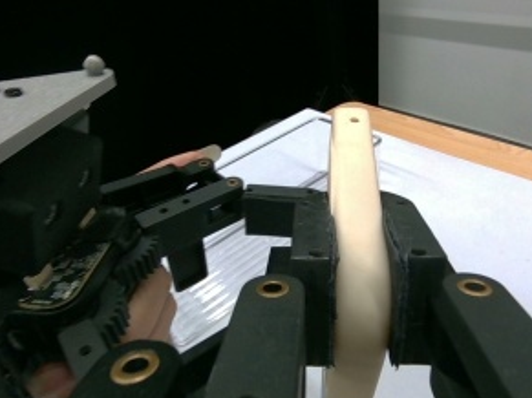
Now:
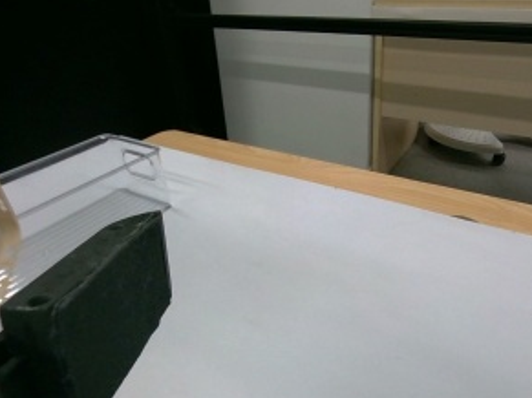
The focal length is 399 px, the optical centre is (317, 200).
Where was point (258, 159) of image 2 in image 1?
[460, 145]
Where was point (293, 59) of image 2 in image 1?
[462, 13]
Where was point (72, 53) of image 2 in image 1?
[245, 14]
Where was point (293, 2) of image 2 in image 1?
out of view
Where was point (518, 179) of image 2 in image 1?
out of view
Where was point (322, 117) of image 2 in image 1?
[488, 81]
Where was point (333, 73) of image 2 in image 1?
[510, 30]
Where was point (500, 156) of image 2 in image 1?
out of view
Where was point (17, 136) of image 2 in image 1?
[198, 95]
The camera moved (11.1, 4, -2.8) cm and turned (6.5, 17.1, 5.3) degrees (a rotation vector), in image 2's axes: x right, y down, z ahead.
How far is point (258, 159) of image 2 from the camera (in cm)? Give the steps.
In image 1: (460, 145)
Lens distortion: small
With the camera's turn undone = (460, 145) rotated by (-6.5, -17.1, -5.3) degrees = (331, 186)
Disparity in x = 331 - 258 = 73 px
Pixels from centre = 331 - 317 = 14 px
Depth = (focal length * move right - pixels from centre * move ahead) / disparity = (399 * 11.1 - 14 * (-2.8)) / 73 = (4428.9 - (-39.2)) / 73 = 4468.1 / 73 = 61.2 cm
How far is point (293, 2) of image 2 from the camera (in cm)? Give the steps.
In image 1: out of view, so can't triangulate
Depth by eye: about 145.3 cm
